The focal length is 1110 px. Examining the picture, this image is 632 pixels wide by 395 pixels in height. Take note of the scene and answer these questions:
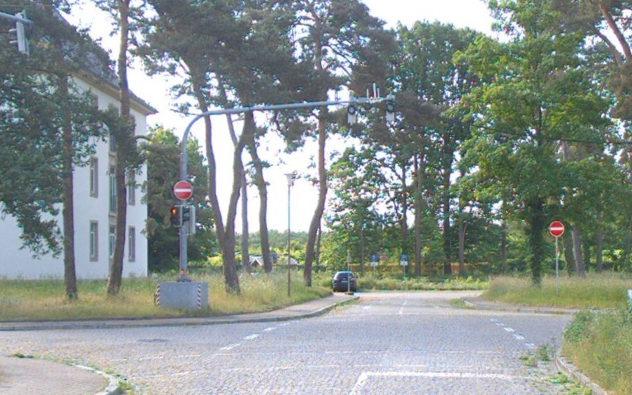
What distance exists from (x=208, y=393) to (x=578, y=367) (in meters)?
5.61

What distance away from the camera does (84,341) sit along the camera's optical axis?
84.9 feet

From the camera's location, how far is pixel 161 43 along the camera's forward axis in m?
38.5

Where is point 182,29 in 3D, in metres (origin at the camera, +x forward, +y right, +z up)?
(40.81, -4.69, 5.69)

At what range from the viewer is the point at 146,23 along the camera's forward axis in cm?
3918

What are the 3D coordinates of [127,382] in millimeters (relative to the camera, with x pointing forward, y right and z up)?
(17054, -2842, -2680)

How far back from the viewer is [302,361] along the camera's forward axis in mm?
18844

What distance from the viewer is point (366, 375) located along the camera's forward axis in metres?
16.1

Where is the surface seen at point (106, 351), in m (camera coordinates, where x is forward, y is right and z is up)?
(23.04, -4.24, -3.00)

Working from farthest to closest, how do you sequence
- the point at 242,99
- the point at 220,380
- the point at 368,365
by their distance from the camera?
the point at 242,99 > the point at 368,365 > the point at 220,380

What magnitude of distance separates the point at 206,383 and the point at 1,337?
1261cm

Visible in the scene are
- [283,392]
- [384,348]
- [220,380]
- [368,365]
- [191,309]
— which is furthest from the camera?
[191,309]

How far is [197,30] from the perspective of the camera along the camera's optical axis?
133 feet

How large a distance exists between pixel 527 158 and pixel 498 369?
102 feet

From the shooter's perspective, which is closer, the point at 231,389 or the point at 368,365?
the point at 231,389

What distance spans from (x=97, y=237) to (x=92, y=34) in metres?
29.0

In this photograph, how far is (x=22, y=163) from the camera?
3301 cm

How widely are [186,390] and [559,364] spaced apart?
640cm

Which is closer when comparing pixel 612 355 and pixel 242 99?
pixel 612 355

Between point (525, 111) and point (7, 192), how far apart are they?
2590 centimetres

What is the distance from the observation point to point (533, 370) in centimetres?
1728

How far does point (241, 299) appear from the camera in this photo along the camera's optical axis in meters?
42.9

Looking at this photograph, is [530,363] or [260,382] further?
[530,363]
